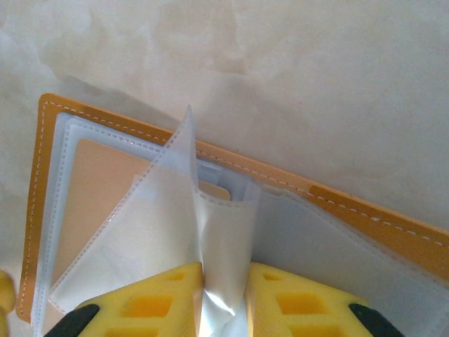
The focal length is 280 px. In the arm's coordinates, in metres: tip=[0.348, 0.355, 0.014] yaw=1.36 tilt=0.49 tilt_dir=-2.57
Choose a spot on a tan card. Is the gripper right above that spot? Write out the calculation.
Tan card: at (99, 197)
Where the gripper would land: (226, 275)
Offset right in the image ≈ -0.047 m
Offset up in the image ≈ 0.025 m
Image right, in the arm's axes = (cos(yaw), sin(yaw)) = (cos(1.36), sin(1.36)) = (0.209, 0.978)
Image up, in the arm's axes = (-sin(yaw), cos(yaw)) = (-0.978, 0.209)
Move = offset right · image right + offset up · image up = -0.047 · (0.209, 0.978) + 0.025 · (-0.978, 0.209) = (-0.034, -0.041) m
Target = tip + move = (0.348, 0.355) + (-0.034, -0.041) = (0.314, 0.314) m
Distance to move = √((-0.034)² + (-0.041)²) = 0.053 m
Lined up (within 0.02 m)? 0.053 ≥ 0.02, so no
